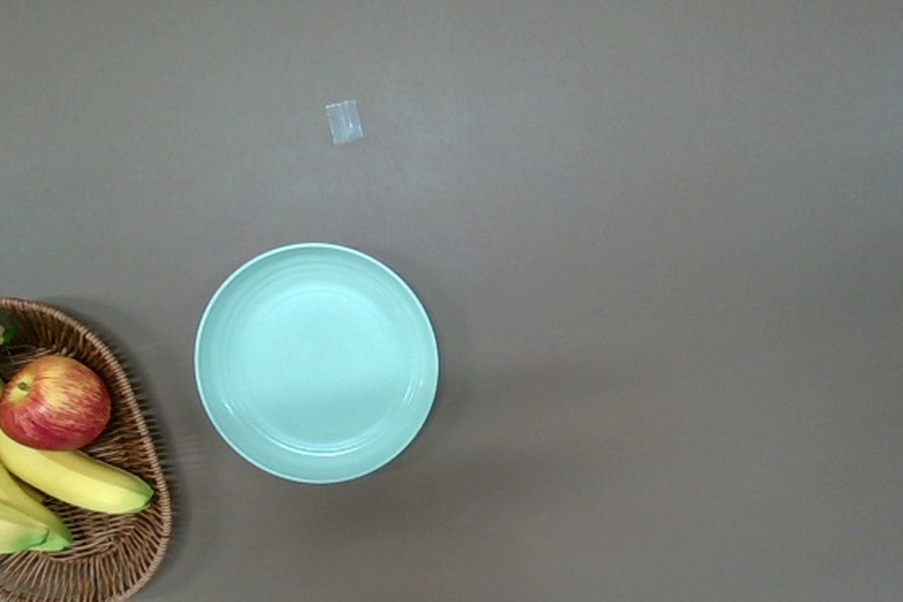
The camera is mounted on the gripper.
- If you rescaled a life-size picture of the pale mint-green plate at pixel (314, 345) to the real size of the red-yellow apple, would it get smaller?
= yes
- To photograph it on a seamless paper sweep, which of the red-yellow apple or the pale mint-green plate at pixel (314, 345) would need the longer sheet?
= the pale mint-green plate
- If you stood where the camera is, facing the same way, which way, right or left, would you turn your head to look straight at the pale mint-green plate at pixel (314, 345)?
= left
